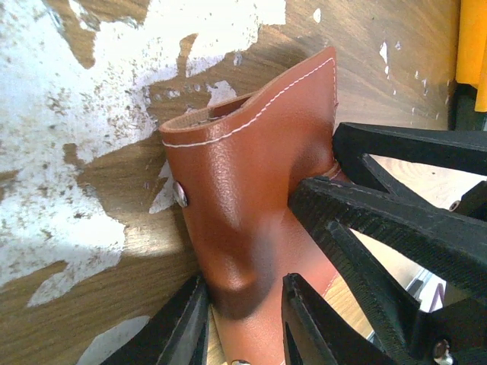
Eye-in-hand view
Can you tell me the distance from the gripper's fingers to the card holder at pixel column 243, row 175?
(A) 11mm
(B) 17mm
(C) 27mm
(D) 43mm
D

